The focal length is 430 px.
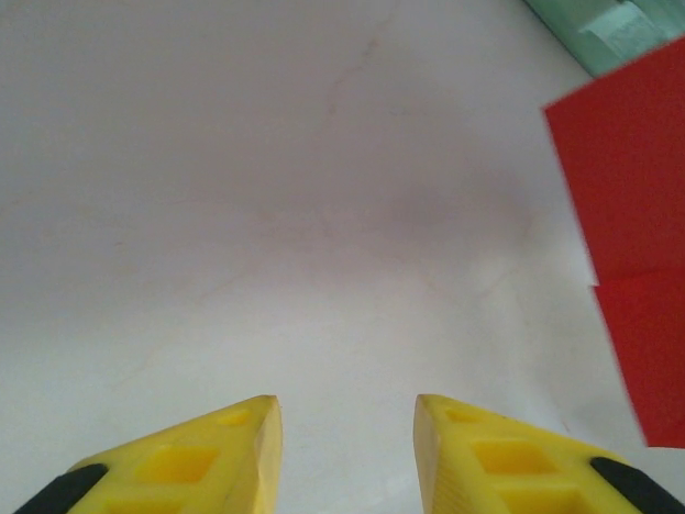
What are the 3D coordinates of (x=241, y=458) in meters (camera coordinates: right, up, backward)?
(-0.015, -0.031, -0.066)

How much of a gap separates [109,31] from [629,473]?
0.27 meters

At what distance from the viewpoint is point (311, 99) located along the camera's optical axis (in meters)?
0.26

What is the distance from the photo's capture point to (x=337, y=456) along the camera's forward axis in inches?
8.63

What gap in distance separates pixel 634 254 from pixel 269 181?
0.631ft

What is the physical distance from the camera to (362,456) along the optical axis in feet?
0.74

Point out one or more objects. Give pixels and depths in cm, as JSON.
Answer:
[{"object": "paper", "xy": [637, 213], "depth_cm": 21.4}]

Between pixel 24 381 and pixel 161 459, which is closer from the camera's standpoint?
pixel 161 459

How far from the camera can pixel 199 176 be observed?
0.721ft

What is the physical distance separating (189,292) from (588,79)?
15.20 inches

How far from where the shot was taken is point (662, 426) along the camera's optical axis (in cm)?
21.6

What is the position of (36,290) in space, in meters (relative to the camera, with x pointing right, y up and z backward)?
(-0.129, -0.014, -0.180)

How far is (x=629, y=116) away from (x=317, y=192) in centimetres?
16.2

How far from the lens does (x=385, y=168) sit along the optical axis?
0.885 ft

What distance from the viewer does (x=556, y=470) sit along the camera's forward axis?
63 millimetres

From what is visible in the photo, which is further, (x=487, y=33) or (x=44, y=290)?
(x=487, y=33)

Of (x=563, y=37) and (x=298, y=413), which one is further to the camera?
(x=563, y=37)

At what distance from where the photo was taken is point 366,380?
0.23 metres
